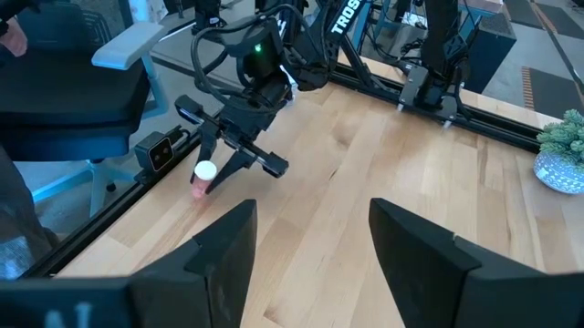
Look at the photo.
Camera distance of pixel (x=415, y=208) in meters? 0.478 m.
depth from camera for pixel (x=213, y=262)
Use meters. 0.061 m.
Tell me how far into the scene pixel (x=114, y=47) sits, measured from the camera. Use meters. 0.801 m.
what is distance of pixel (x=151, y=113) to the camera
Use meters. 1.136 m.
How far away from the viewer does the bottle at (x=203, y=178) sit in meters? 0.394 m.
Tell me how far into the scene pixel (x=84, y=16) sits, measured from the camera. Use meters. 1.008 m.
Seen from the camera, which is farther off, pixel (x=521, y=54) or pixel (x=535, y=246)? Pixel (x=521, y=54).
